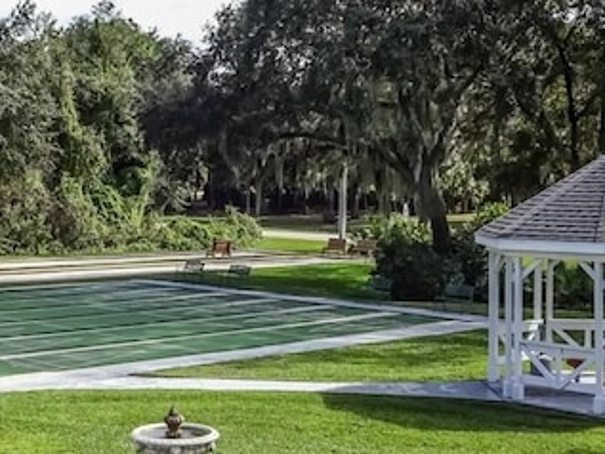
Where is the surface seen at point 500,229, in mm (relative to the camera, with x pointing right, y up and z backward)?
(2855, -53, -16264)

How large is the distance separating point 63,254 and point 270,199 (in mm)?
36046

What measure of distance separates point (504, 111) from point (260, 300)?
8.64 m

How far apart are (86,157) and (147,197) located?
4.70m

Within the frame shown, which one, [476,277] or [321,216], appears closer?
[476,277]

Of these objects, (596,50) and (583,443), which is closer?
(583,443)

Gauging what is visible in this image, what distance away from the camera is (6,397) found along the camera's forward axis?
571 inches

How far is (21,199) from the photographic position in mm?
41892

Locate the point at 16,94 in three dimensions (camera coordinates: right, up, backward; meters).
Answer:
(-7.79, 3.63, -29.58)

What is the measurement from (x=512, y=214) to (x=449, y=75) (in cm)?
1381

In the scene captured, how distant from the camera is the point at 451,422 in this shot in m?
13.8

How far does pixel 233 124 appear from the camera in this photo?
30.9m

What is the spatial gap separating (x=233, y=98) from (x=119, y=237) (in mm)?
15951

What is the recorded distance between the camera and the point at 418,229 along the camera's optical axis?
38.0 m

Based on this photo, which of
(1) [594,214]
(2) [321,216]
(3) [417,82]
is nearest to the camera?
(1) [594,214]

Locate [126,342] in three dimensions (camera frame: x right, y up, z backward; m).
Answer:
(-3.33, -2.19, -20.60)

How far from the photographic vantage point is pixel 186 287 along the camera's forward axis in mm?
31465

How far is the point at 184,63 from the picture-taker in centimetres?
3348

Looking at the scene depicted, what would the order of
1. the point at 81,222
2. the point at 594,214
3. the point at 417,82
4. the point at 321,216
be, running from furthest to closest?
the point at 321,216, the point at 81,222, the point at 417,82, the point at 594,214

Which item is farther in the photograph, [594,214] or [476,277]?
[476,277]

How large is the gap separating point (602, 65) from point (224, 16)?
1029 centimetres

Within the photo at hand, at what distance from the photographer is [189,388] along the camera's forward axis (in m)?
15.6

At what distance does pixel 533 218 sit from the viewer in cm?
1585
